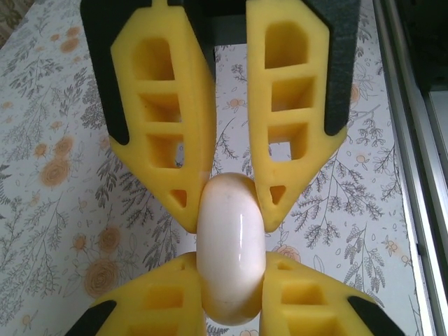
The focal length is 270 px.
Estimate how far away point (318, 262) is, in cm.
26.1
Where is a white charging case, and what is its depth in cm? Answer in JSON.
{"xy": [231, 245], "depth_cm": 7.2}
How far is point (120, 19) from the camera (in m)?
0.065
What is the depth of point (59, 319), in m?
0.283
